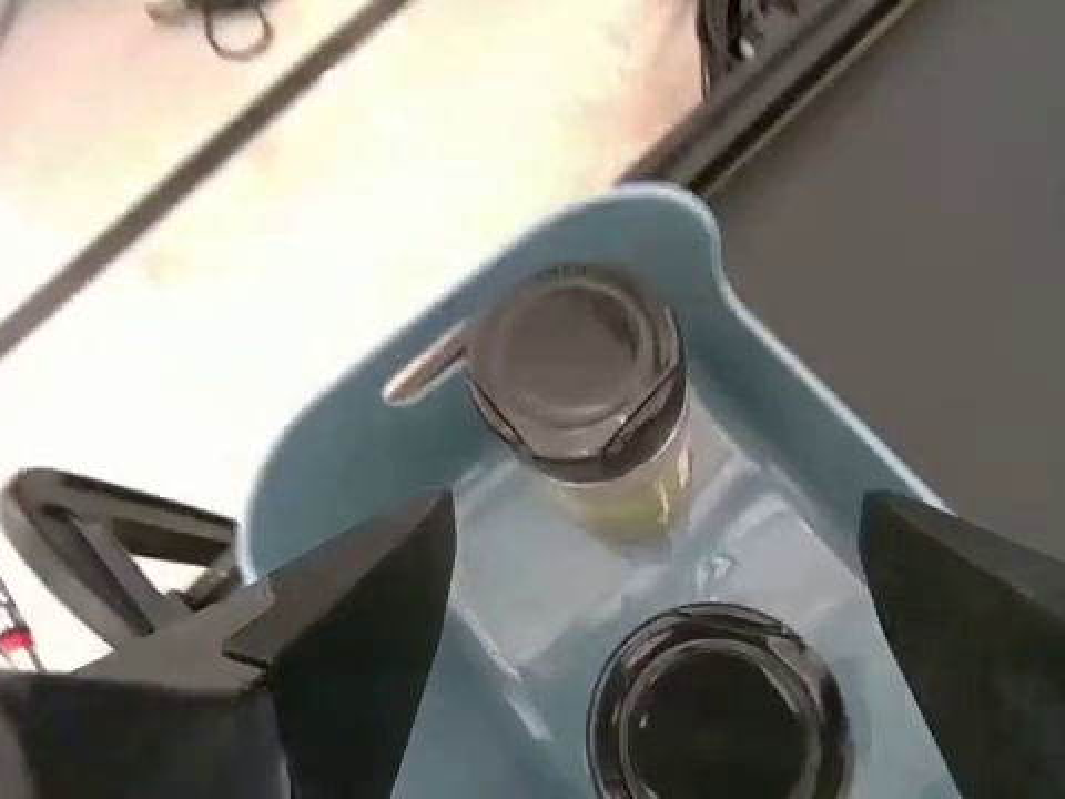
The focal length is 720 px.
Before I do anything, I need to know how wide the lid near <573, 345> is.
around 4.8 cm

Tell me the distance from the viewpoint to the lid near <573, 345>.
around 15.9 cm

